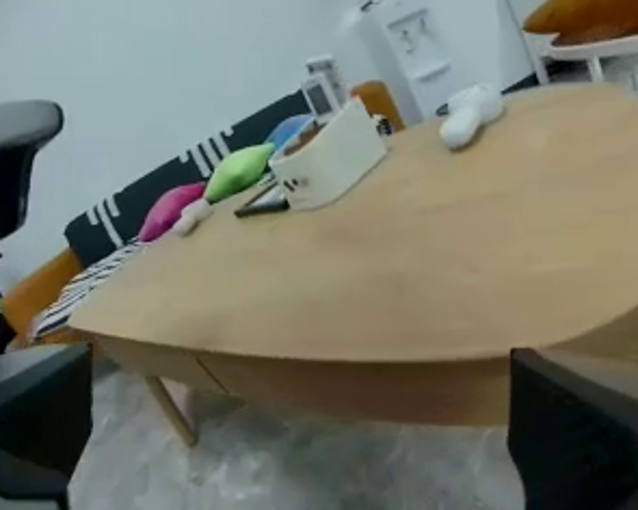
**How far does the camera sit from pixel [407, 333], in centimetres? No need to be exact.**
19

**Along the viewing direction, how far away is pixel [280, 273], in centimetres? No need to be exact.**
33

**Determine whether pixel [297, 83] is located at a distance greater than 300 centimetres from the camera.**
No

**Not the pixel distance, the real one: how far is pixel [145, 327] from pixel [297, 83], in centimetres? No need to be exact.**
151

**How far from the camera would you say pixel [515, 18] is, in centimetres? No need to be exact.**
162

